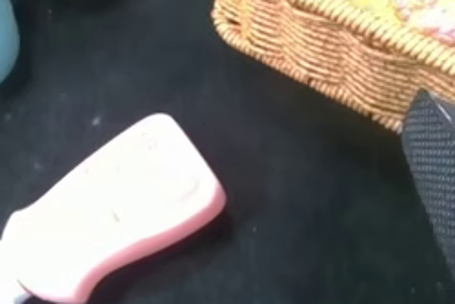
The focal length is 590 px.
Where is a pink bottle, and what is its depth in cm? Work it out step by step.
Pixel: (104, 212)
Edges: (59, 180), (117, 268)
Size in the image = sqrt((117 - 59)^2 + (268 - 180)^2) = 105 px
Actual size: about 4.7 cm
Distance from the camera = focal length * actual size / size in the image = 590 * 4.7 / 105 = 26.4 cm
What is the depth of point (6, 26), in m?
0.319
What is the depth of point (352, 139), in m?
0.264
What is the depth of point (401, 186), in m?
0.248
